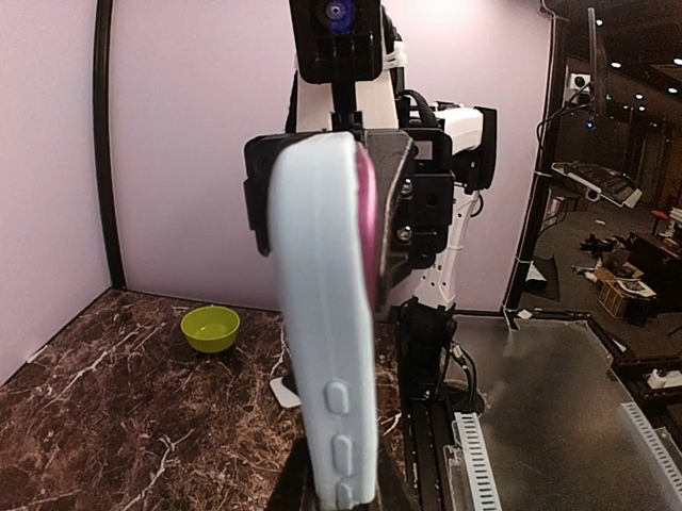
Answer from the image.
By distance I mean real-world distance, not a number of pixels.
[request] Measure the spot at (x=97, y=68) to the spot at (x=106, y=443), straight line. Roughly is fine.
[reply] 0.79 m
[request] Work out how far the spot at (x=143, y=151) is from the camera's viewpoint. Roughly is fine.
[reply] 0.76 m
[request] Where along the depth axis is the spot at (x=142, y=496), counting from the camera? Roughly is fine.
[reply] 0.35 m
[request] Say which is nearer to the lens: the spot at (x=106, y=443) or the spot at (x=499, y=197).
[reply] the spot at (x=106, y=443)
